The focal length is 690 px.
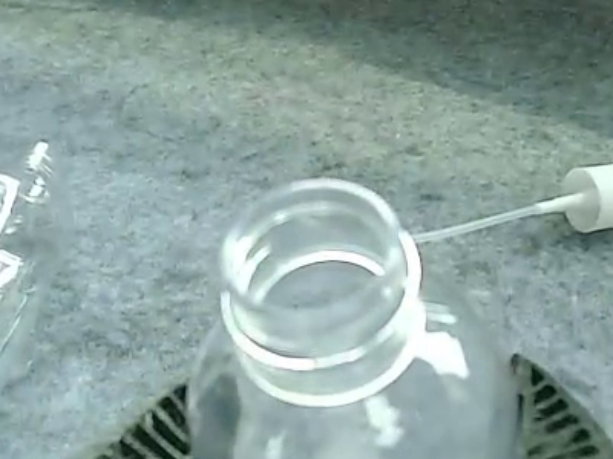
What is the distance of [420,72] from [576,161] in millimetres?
84

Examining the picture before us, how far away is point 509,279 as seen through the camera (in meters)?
0.234

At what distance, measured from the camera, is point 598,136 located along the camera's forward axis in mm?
284

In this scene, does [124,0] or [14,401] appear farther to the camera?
[124,0]

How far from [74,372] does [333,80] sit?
0.175 metres

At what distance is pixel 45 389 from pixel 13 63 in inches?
7.46

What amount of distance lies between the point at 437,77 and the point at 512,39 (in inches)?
1.96

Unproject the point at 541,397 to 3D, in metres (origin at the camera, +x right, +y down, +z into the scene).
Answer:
(0.036, 0.026, 0.107)

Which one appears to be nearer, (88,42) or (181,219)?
(181,219)

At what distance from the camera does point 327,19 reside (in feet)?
1.163

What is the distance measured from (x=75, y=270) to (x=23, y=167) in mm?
63

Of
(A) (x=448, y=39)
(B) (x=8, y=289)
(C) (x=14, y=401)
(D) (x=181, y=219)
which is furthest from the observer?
(A) (x=448, y=39)

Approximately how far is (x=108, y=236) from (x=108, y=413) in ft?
0.240

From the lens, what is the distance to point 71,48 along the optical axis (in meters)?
0.343

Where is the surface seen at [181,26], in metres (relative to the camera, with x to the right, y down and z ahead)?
(-0.064, -0.103, 0.354)

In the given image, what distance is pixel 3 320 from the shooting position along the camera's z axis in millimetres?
222

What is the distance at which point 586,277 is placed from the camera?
0.234 m

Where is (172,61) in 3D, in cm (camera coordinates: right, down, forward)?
(-6.4, -8.0, 33.2)

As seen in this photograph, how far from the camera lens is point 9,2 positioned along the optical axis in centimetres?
37.7

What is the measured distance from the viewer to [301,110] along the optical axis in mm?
302

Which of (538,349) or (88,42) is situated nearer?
(538,349)

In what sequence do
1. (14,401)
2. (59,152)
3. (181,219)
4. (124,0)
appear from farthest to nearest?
(124,0) → (59,152) → (181,219) → (14,401)

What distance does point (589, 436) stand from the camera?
9.8cm
